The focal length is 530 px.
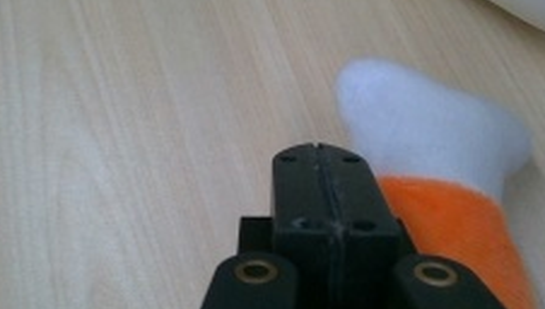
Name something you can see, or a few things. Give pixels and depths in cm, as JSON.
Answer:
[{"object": "toy", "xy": [456, 208], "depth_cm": 10.8}]

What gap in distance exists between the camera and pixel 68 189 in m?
0.162

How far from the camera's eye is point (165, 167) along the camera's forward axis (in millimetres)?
162

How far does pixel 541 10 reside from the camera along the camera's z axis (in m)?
0.152

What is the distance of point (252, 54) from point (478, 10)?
0.250 feet

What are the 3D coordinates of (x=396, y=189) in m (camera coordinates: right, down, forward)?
(0.027, 0.008, 0.115)

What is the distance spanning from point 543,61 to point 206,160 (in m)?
0.111

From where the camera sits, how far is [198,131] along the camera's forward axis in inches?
6.53

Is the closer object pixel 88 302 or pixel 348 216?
pixel 348 216

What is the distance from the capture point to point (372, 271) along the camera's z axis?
0.078 metres

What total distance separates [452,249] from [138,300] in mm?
91

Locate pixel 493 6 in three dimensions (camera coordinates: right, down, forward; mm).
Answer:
(73, -49, 173)

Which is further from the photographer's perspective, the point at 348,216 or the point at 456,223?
the point at 456,223

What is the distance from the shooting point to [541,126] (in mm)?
159

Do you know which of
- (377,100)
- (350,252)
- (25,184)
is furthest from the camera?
(25,184)

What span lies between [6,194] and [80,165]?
0.025 m

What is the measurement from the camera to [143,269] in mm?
153

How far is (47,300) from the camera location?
0.152m
